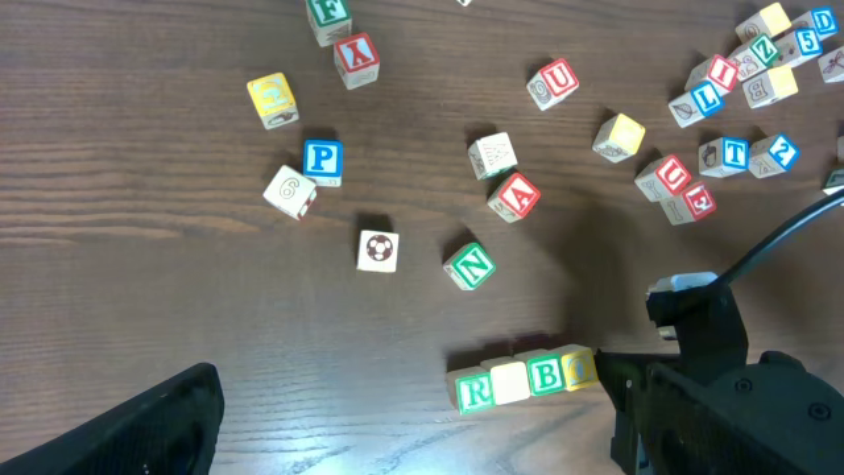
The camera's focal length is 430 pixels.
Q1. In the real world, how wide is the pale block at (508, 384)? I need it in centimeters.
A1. 3.0 centimeters.

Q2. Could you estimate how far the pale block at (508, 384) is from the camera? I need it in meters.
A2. 0.344 meters.

